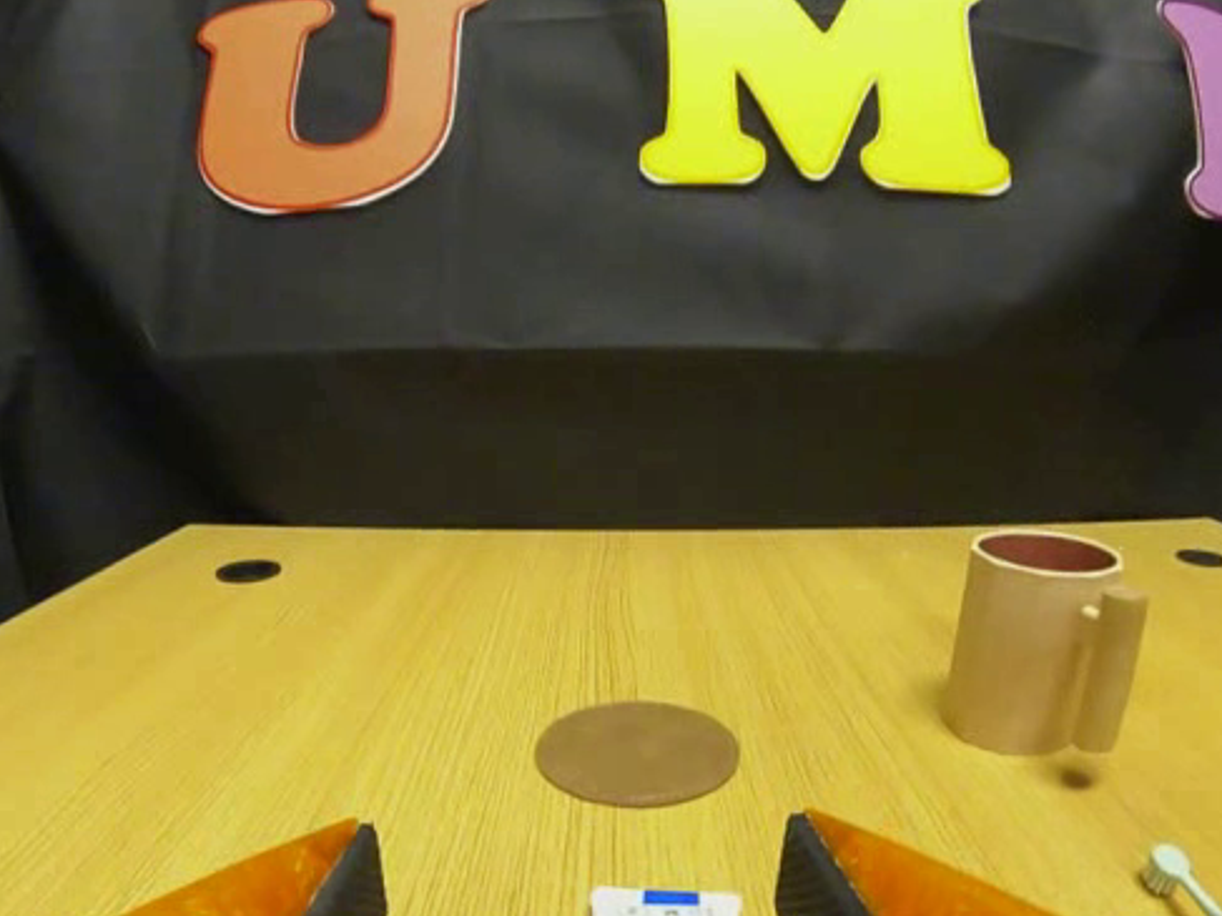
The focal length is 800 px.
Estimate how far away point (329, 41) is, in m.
0.590
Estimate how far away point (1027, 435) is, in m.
0.657
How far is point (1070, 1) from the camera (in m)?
0.554
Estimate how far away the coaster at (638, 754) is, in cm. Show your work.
True span: about 8.8 cm
Edges: (533, 754), (738, 754)
Span in pixels = 738 - 533 = 205 px
Distance = focal length * true span / span in pixels = 800 * 8.8 / 205 = 34.3 cm
